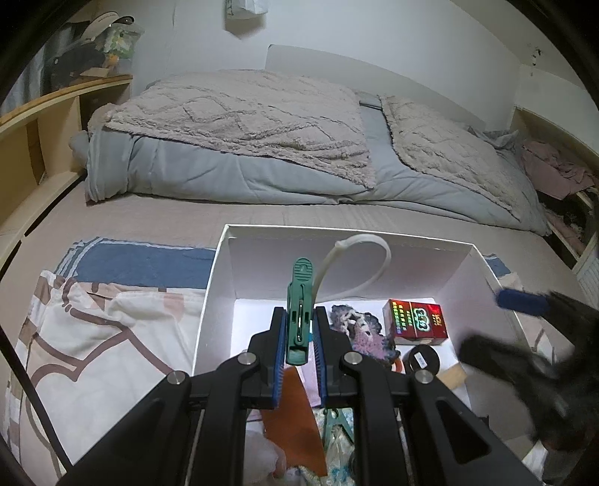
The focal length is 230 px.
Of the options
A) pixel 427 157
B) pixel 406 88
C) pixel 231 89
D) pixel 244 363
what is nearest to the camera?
pixel 244 363

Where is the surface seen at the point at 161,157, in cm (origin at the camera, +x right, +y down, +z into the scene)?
(-29.0, -21.0, 39.8)

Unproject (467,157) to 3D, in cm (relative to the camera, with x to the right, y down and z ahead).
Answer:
(58.3, -33.8, 57.5)

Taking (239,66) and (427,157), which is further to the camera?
(239,66)

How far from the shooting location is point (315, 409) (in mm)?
176

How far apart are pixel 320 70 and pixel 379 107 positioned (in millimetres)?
262

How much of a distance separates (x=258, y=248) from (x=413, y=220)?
48.0cm

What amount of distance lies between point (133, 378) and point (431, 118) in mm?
989

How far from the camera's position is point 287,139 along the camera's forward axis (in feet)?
1.57

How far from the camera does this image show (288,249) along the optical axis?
22.3 cm

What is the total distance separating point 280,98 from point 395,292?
561 mm

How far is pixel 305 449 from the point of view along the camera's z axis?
0.14 meters

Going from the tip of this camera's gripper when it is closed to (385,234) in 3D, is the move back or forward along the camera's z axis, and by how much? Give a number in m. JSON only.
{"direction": "forward", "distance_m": 0.091}

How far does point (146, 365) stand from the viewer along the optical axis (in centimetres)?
19.4

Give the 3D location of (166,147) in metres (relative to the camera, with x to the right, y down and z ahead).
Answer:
(-0.283, -0.235, 0.397)

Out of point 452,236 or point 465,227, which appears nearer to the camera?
point 452,236

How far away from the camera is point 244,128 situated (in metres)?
0.45

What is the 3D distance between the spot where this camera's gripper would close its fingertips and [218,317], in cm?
8.1

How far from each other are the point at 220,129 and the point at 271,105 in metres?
0.16

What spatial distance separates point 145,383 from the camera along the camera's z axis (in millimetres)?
179

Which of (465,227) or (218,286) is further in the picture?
(465,227)

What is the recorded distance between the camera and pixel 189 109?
1.314ft

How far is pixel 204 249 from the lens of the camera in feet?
1.06

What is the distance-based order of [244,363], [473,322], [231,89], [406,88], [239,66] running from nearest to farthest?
[244,363] → [473,322] → [231,89] → [239,66] → [406,88]

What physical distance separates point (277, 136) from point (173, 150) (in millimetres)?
236

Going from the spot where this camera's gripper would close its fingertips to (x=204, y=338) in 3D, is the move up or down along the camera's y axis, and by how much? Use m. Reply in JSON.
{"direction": "down", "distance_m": 0.019}

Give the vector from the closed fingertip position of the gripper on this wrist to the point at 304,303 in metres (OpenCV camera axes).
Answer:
(0.004, -0.013, -0.024)
